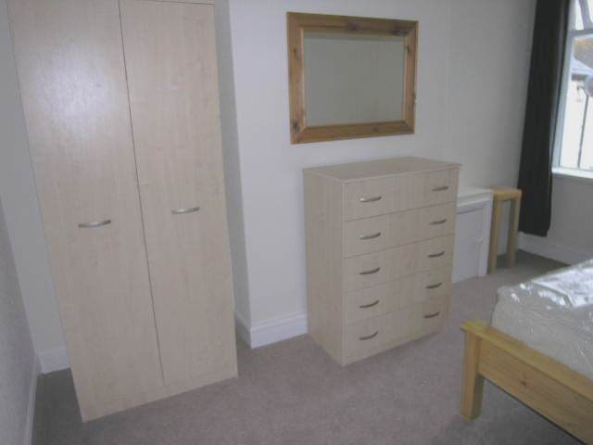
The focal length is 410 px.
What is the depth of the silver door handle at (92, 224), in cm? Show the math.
Edges: (77, 226), (111, 222)
Actual size: about 14.2 cm
Size in pixels = sqrt((111 - 77)^2 + (226 - 222)^2) = 34 px
Depth = focal length * actual size / size in pixels = 410 * 14.2 / 34 = 171.2 cm
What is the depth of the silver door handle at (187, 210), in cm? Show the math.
Edges: (171, 213), (200, 208)
Actual size: about 13.1 cm
Size in pixels = sqrt((200 - 171)^2 + (213 - 208)^2) = 29 px
Depth = focal length * actual size / size in pixels = 410 * 13.1 / 29 = 185.2 cm
